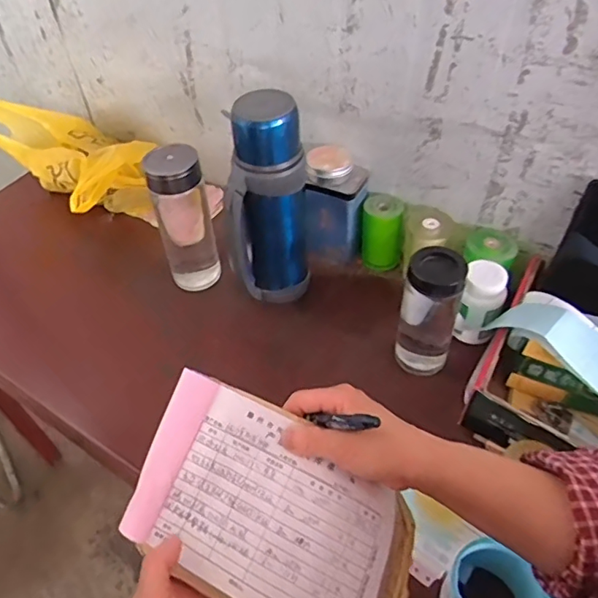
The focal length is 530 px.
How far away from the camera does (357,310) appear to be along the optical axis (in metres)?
0.782

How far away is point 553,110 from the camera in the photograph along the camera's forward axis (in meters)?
0.594

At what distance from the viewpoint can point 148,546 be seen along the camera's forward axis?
0.404m

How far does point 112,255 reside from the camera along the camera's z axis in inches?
34.92

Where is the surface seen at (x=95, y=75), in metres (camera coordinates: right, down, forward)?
(-0.385, -0.422, 0.952)

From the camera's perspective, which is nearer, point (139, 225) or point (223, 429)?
point (223, 429)

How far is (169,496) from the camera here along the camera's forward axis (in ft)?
1.336

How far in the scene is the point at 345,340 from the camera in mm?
759

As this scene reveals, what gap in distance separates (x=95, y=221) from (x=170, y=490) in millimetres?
667

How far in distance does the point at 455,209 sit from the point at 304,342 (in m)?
0.281

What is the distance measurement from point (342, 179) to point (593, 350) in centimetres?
36.9

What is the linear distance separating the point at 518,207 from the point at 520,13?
9.44 inches

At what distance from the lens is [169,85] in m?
0.870

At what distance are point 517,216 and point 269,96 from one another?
358 mm

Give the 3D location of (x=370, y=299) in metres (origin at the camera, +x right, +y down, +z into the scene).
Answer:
(0.105, -0.001, 0.798)

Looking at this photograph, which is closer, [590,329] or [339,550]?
[339,550]

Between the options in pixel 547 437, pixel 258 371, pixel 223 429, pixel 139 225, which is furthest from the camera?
pixel 139 225

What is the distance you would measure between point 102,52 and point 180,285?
0.459 metres

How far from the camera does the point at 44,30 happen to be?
935 mm

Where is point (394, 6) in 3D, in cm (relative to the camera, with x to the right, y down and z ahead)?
(10.8, -33.4, 59.7)

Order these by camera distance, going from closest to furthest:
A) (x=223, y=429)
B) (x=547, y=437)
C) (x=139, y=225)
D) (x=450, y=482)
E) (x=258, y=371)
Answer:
(x=450, y=482), (x=223, y=429), (x=547, y=437), (x=258, y=371), (x=139, y=225)

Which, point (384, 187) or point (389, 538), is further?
point (384, 187)

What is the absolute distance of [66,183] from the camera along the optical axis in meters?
0.902
